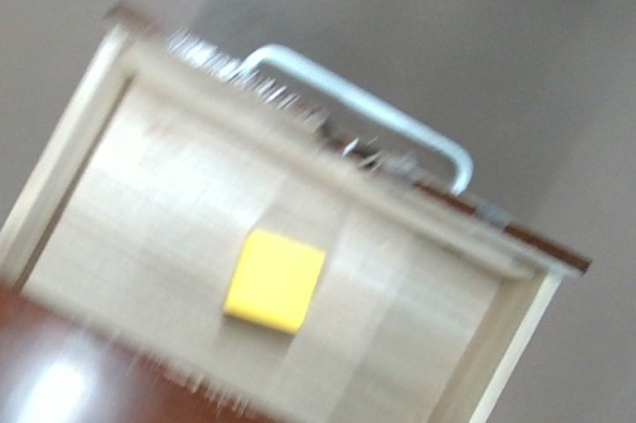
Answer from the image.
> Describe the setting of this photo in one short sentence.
It shows an open wooden drawer seen from above, over a plain grey-brown floor.
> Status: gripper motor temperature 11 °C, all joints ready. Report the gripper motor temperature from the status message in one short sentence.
The gripper motor temperature is 11 °C.
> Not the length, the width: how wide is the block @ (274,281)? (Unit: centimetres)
About 5.1 centimetres.
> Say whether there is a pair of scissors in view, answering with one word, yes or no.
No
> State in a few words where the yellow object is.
Inside the open drawer
